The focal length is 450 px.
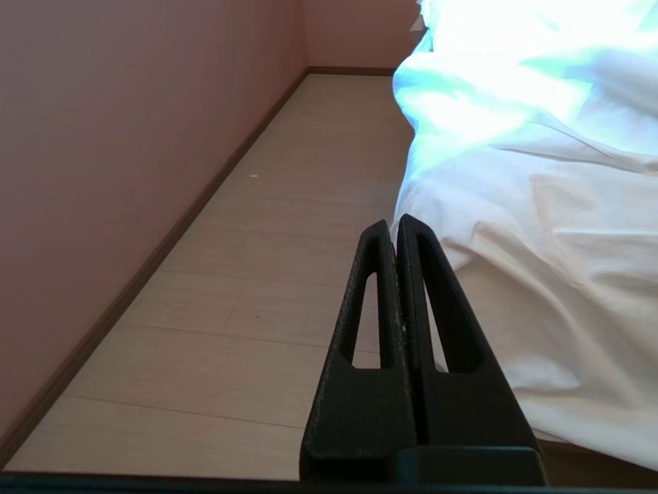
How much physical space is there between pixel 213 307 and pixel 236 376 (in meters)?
0.209

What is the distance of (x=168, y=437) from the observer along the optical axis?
32.27 inches

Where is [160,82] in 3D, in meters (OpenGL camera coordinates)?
(-0.437, 0.426, -1.188)

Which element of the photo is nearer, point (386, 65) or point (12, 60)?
point (12, 60)

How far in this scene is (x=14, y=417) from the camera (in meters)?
0.818

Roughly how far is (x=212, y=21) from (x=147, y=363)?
105.9 centimetres

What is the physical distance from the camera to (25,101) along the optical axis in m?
0.833

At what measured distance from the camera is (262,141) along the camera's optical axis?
1656 millimetres

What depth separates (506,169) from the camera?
0.421m

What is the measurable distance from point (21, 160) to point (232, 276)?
19.23 inches

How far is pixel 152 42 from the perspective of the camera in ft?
3.779

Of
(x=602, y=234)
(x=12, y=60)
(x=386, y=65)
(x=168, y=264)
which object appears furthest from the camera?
(x=386, y=65)

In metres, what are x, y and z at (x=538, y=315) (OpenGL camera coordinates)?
(0.199, -0.065, -0.410)

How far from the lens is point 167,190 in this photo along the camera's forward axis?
4.068 feet

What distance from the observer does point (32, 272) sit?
0.847 metres

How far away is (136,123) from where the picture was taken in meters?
1.109

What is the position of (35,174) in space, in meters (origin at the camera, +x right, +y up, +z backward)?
(-0.542, 0.134, -0.857)

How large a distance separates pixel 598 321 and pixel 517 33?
32.9 centimetres

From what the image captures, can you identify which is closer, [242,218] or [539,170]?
[539,170]

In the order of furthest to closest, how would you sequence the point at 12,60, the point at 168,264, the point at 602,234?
the point at 168,264
the point at 12,60
the point at 602,234

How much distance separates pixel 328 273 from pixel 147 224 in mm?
480

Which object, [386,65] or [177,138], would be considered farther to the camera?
[386,65]

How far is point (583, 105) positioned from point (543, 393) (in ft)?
0.978
